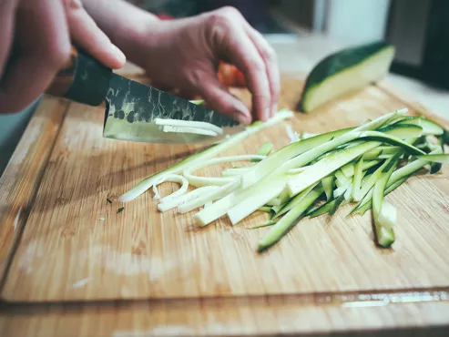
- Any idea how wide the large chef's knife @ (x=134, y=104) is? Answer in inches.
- About 1.9 inches
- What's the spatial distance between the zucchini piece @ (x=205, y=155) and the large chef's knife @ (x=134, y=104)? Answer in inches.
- About 3.3 inches
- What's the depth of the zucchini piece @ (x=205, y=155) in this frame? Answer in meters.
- About 0.603 meters
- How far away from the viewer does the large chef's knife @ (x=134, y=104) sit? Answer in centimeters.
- About 55.9 centimeters
